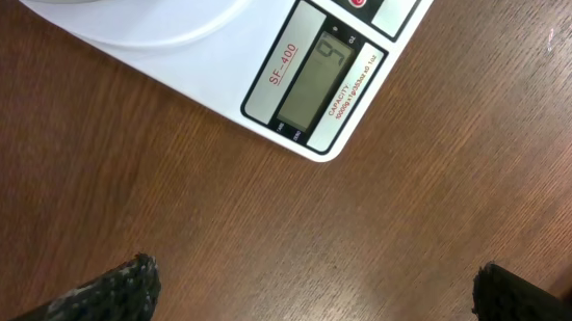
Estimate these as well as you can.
<question>Sideways distance, fingertips to the display located at x=330, y=56?</question>
<answer>0.4 cm right</answer>
<question>How far forward until the jaws are level with the display located at x=330, y=56?</question>
<answer>About 11.4 cm</answer>
<question>In the camera on the hand, the display located at x=330, y=56 is how much up or down from the gripper center line?</question>
<answer>4.3 cm up</answer>
